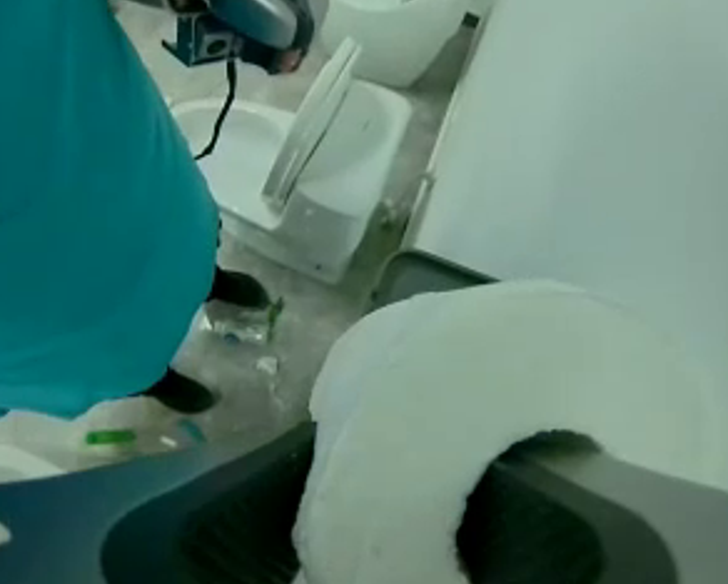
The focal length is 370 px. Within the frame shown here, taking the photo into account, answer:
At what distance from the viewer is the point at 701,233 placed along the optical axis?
109 millimetres

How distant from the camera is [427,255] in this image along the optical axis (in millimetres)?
217

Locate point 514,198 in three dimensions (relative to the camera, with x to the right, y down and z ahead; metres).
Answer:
(0.150, -0.092, 0.347)

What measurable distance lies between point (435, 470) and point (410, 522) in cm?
1.5

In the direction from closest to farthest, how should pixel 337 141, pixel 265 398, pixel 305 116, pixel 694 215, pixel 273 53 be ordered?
pixel 694 215 < pixel 273 53 < pixel 305 116 < pixel 337 141 < pixel 265 398

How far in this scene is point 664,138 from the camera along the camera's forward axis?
0.140 meters

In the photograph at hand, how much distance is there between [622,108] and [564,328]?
193 mm

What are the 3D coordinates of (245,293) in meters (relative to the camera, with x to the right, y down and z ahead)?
(-0.360, 0.007, 1.134)

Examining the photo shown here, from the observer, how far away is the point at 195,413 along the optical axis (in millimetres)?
1128

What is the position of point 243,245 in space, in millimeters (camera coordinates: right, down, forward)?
(-422, -155, 1284)

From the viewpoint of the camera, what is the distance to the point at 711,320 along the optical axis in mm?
100

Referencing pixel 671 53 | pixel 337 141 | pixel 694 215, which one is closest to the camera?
pixel 694 215

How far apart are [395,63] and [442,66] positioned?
12.72 inches

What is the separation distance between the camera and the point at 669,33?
143 millimetres

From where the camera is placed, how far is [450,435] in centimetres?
8.2

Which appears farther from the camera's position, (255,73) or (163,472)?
(255,73)

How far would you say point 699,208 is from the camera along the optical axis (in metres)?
0.112

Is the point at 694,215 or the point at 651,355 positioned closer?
the point at 651,355

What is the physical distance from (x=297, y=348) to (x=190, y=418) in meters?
0.423

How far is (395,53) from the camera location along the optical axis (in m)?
1.279

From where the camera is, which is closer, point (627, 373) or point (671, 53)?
point (627, 373)

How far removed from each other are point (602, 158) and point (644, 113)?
0.135ft

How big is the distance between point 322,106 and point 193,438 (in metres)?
1.080
